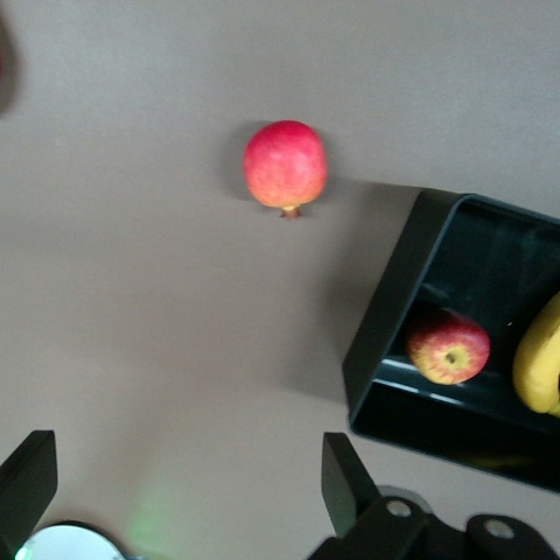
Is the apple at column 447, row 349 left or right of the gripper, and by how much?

Right: 230 mm

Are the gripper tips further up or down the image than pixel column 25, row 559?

Up

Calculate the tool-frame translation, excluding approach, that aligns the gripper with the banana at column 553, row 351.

Right: 347 mm, down: 30 mm

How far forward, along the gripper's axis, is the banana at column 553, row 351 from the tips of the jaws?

284 mm

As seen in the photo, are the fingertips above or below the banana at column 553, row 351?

Below

